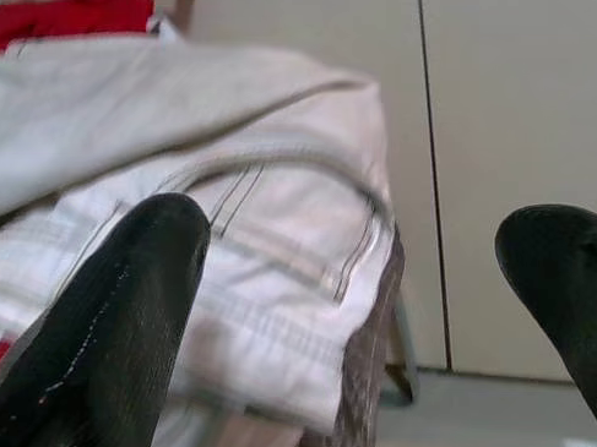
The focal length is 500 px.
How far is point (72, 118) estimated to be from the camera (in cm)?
23.6

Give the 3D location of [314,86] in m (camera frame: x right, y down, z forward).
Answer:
(0.008, -0.068, 0.245)

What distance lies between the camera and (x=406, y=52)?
1.444 feet

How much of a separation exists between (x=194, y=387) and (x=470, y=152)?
38.5cm

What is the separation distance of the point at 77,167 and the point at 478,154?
394 millimetres

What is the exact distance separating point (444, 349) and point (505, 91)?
17.99 inches

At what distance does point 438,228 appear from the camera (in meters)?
0.587

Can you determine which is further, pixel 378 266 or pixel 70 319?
pixel 378 266

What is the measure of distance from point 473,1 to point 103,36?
0.945 feet

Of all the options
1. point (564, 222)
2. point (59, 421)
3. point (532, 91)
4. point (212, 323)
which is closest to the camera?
point (59, 421)

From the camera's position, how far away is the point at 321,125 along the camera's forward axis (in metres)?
0.236

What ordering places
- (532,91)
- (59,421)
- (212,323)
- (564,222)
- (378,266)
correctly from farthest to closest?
(532,91)
(378,266)
(212,323)
(564,222)
(59,421)

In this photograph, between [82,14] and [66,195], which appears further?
[82,14]

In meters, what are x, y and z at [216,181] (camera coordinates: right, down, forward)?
(-0.037, -0.019, 0.224)

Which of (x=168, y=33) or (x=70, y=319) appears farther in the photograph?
(x=168, y=33)

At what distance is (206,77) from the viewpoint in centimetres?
24.7

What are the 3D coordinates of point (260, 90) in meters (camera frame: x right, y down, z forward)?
(-0.019, -0.065, 0.242)

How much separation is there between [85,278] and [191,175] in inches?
6.20

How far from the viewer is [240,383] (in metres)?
0.208

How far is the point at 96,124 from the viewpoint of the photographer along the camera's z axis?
232mm

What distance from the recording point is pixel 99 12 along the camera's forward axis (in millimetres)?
371

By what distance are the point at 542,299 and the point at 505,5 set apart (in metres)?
0.373

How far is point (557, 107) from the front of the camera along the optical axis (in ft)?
1.438
